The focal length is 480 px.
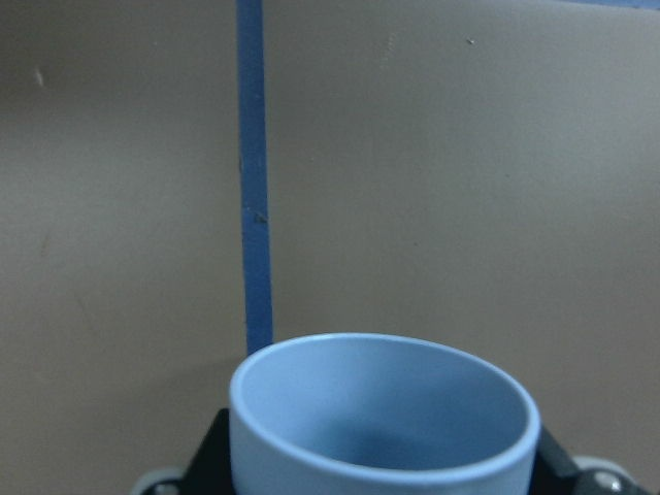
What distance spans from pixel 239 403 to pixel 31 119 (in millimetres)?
125

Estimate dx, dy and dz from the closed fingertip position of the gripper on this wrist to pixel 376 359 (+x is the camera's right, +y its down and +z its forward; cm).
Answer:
(0.4, -1.8, 1.2)

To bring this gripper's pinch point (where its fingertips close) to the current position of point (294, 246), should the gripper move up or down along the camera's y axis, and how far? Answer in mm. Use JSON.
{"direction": "up", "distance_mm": 59}

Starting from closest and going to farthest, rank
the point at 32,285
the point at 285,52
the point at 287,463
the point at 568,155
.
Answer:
the point at 287,463 < the point at 32,285 < the point at 285,52 < the point at 568,155

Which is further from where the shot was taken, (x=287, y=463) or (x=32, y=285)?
(x=32, y=285)

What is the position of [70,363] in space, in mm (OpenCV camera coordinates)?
(-92, 40, 169)

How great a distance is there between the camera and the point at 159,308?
0.575 ft

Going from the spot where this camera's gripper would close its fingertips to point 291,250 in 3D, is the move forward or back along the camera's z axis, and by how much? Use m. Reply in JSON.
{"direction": "forward", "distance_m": 0.026}

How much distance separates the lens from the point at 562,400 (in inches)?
8.20

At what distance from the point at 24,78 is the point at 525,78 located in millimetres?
199

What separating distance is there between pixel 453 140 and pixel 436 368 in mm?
96

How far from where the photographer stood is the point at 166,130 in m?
0.178

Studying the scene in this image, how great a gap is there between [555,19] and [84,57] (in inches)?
7.79

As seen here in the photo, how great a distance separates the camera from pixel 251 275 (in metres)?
0.183

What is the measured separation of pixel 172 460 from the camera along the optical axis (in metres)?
0.174

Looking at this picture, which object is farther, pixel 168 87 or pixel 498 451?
pixel 168 87

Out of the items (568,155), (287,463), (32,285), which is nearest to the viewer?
(287,463)

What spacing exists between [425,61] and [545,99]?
0.058m

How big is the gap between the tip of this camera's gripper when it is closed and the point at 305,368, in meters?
0.027

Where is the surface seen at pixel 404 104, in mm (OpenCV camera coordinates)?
(30, -60, 198)

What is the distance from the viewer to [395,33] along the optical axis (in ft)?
0.650

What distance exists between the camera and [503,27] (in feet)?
0.685

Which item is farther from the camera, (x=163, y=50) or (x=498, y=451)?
(x=163, y=50)

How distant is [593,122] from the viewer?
21.7 cm

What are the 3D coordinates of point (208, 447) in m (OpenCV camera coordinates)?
(-0.030, 0.049, 0.119)

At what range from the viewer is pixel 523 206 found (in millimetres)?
208

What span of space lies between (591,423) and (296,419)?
14.1cm
